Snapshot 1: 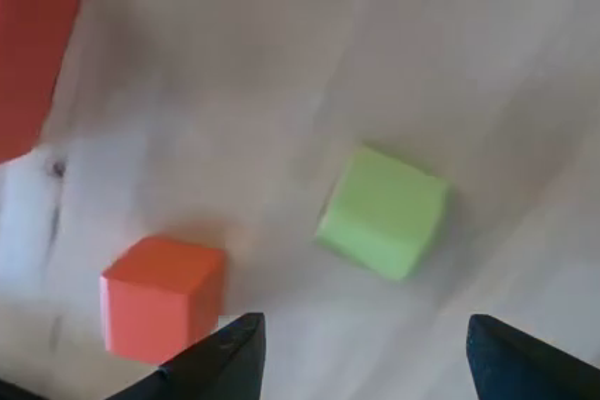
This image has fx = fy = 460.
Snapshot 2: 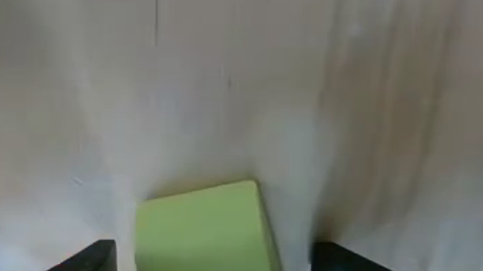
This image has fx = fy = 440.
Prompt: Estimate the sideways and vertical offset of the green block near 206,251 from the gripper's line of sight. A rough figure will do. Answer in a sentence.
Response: Getting the TCP in line with the green block near 206,251 takes 1 cm to the left and 1 cm up.

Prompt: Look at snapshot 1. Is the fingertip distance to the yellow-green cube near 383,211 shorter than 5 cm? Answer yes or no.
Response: Yes

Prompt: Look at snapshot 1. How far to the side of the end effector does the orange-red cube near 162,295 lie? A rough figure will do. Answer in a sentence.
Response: Centering the tool tip on the orange-red cube near 162,295 calls for a sideways translation of 6 cm to the left.

